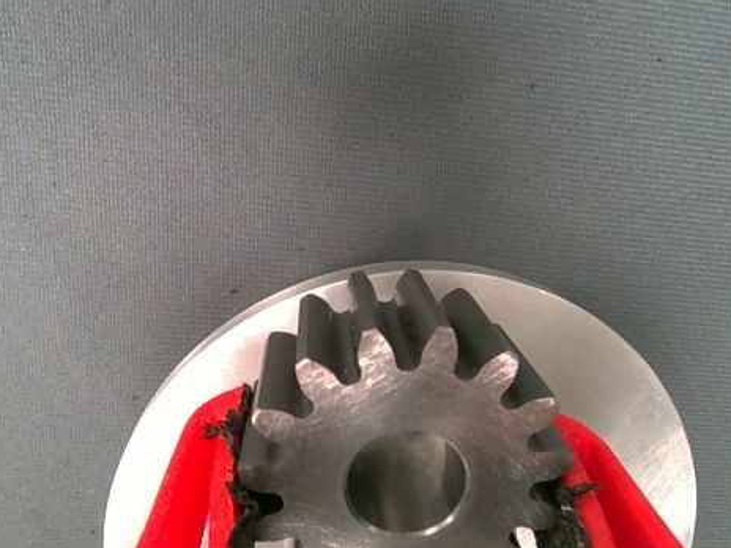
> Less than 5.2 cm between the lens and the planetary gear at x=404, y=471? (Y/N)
N
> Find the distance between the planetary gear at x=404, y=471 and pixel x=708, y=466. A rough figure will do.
about 11 cm
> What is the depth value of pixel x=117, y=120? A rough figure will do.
about 11 cm
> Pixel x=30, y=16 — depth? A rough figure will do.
about 11 cm
